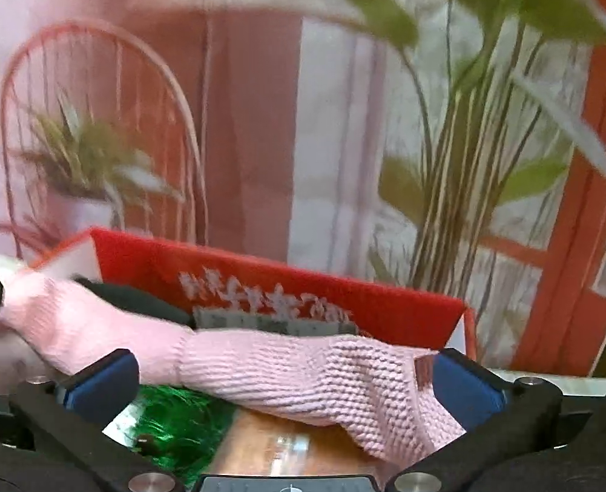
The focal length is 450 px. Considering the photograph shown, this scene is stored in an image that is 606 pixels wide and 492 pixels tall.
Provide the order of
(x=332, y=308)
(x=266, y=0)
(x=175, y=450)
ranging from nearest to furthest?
1. (x=175, y=450)
2. (x=332, y=308)
3. (x=266, y=0)

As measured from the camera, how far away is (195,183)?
0.537m

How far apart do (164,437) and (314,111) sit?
1.150 ft

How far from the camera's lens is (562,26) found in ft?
1.096

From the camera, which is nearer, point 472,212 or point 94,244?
point 94,244

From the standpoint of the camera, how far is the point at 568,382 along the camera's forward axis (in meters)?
0.416

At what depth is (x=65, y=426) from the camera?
2.65 inches

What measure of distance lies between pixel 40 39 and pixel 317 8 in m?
0.422

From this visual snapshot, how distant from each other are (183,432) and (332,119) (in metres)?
0.341

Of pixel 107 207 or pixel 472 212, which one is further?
pixel 107 207

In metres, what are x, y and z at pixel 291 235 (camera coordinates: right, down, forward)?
(-0.013, -0.012, 0.522)

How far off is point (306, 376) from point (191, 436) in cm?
6.7

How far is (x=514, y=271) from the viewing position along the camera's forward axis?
0.441 m

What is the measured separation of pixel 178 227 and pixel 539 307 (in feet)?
1.476

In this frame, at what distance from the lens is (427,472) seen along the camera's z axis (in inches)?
2.37

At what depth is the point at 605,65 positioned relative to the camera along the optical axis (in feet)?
1.088

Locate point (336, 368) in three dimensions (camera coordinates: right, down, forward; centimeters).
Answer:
(1.6, 5.9, 21.1)

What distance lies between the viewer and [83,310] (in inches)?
10.44

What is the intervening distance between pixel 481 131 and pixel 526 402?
1.230ft

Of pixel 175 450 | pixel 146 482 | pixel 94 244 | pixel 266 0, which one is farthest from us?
pixel 266 0

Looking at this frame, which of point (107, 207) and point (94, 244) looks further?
point (107, 207)

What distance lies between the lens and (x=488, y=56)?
1.221 feet

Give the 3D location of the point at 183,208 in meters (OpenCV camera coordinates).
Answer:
(-0.151, -0.047, 0.558)
